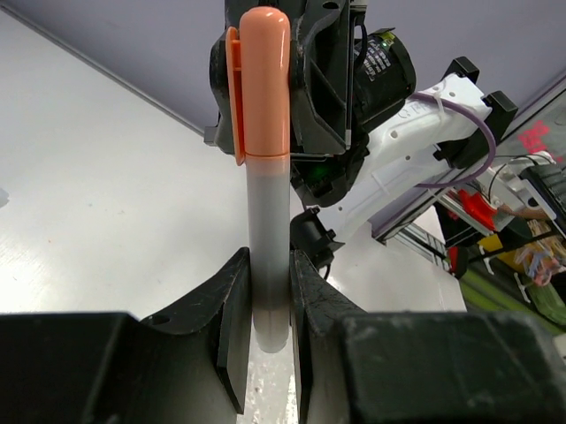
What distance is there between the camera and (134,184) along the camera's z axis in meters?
0.571

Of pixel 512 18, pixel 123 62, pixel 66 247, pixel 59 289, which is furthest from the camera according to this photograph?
pixel 123 62

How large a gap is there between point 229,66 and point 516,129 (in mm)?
753

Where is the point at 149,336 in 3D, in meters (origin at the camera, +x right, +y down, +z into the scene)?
(-0.014, 0.012, 0.035)

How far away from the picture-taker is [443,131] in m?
0.382

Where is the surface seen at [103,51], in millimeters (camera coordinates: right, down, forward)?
(-385, -351, 726)

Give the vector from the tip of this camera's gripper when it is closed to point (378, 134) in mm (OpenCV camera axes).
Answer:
(97, -97, 188)

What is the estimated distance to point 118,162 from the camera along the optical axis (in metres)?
0.577

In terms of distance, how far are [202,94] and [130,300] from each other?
48.3cm

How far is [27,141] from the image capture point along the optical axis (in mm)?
506

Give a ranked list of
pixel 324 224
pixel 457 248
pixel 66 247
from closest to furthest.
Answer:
pixel 66 247
pixel 324 224
pixel 457 248

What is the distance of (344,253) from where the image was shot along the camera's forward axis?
30.67 inches

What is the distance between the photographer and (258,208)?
0.108m

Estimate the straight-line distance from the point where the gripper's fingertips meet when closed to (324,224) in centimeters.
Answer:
38.5

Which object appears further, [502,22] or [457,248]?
[457,248]

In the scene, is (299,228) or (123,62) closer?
(299,228)

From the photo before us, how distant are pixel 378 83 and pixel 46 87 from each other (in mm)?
599

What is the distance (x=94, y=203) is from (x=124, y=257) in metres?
0.098

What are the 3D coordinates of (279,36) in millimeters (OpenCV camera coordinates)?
(-1, -46, 87)

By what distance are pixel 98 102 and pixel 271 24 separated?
2.201 ft

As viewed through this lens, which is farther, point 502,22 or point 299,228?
point 502,22

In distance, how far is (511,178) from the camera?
759mm

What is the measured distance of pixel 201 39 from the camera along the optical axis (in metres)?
0.679

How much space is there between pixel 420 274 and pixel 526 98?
471 mm

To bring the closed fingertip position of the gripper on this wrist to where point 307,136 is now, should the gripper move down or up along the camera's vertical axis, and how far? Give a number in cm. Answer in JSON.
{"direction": "up", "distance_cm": 5.2}

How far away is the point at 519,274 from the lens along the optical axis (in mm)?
3233

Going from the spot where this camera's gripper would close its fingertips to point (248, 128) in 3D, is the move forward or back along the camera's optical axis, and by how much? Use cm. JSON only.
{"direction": "back", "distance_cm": 5.1}
